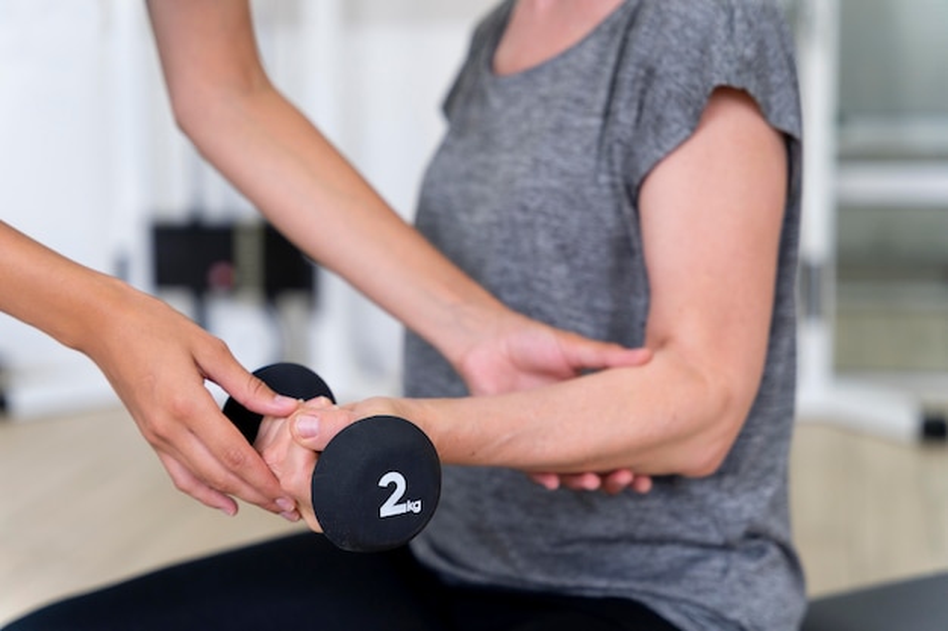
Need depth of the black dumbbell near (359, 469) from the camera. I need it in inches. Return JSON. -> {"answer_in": 45.7}
